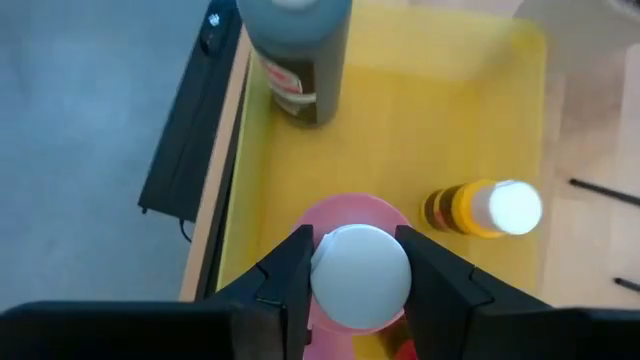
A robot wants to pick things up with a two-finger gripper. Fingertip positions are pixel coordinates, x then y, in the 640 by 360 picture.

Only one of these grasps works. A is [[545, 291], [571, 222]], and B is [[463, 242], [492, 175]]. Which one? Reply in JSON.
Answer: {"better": "B", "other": "misses"}

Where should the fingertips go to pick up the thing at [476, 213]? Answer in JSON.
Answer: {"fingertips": [[475, 162], [485, 256]]}

